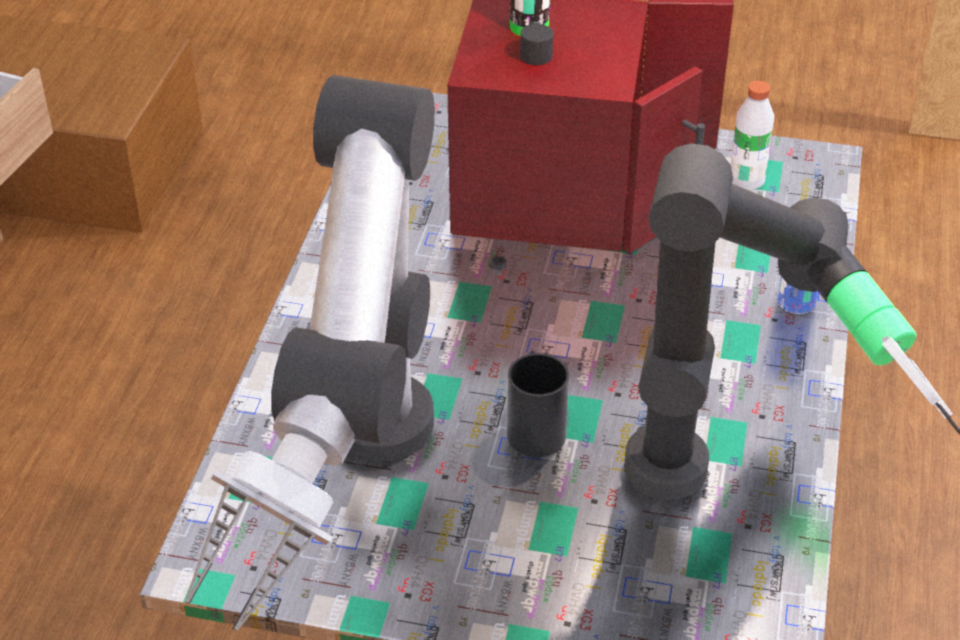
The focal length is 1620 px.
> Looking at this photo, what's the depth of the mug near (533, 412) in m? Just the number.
1.98
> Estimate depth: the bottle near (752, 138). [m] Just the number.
2.36
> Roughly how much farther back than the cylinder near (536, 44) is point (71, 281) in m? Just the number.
1.05
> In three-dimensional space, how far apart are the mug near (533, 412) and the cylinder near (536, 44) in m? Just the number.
0.53
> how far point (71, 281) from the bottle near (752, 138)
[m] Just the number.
1.50
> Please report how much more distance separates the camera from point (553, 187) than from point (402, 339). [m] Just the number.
0.37
